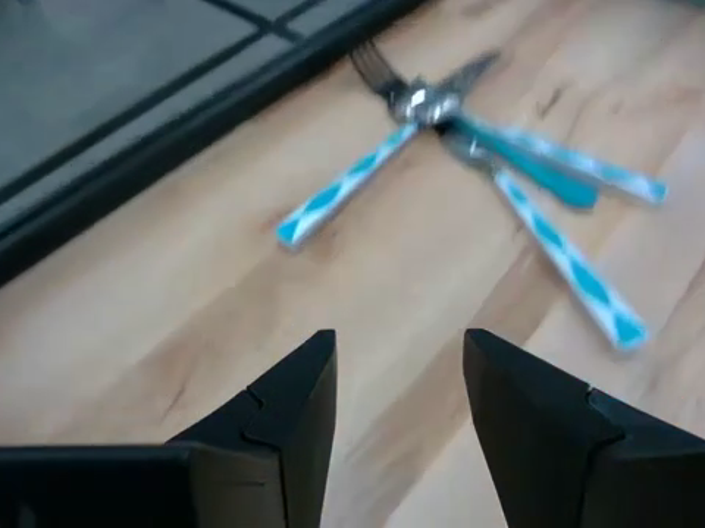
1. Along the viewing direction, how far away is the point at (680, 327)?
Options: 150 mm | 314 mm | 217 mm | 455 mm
217 mm
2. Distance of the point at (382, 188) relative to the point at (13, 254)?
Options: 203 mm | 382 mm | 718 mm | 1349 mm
203 mm
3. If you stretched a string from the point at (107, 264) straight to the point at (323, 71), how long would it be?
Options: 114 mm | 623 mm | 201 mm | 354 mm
201 mm
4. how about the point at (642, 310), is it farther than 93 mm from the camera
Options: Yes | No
Yes
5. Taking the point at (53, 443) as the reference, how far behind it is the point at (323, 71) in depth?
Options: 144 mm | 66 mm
144 mm
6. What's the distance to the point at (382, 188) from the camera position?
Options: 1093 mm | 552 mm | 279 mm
279 mm
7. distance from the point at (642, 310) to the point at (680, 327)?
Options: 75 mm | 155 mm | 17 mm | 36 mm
17 mm
